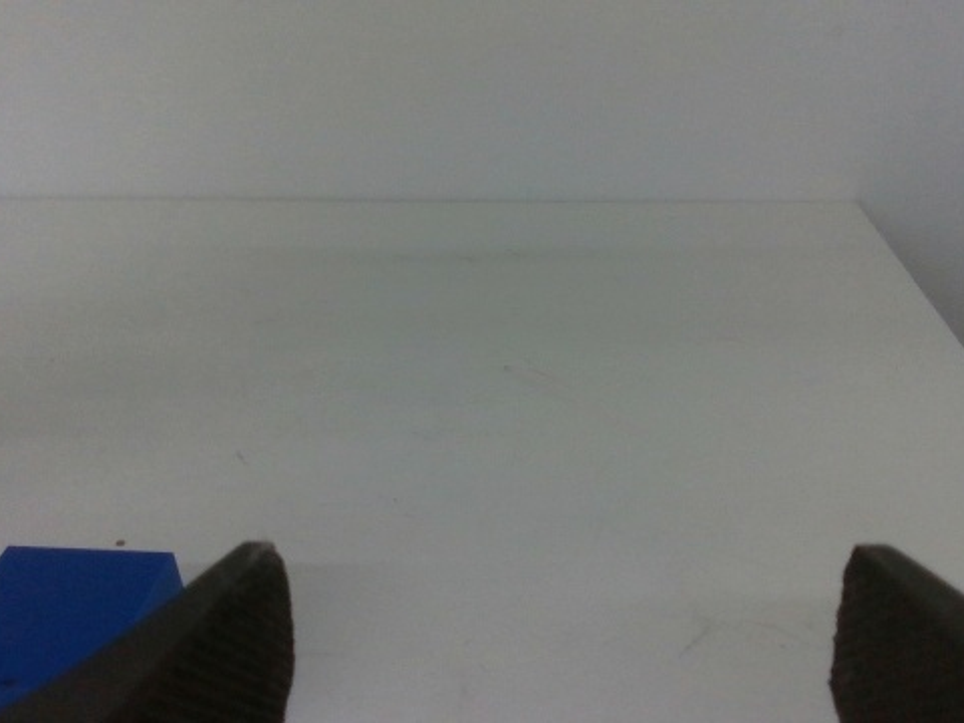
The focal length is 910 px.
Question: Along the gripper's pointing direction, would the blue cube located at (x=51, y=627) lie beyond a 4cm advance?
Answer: Yes.

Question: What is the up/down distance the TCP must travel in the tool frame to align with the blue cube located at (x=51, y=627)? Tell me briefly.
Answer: Should be 7.6cm down.

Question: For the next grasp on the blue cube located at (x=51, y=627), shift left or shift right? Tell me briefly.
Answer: Left, no doubt.

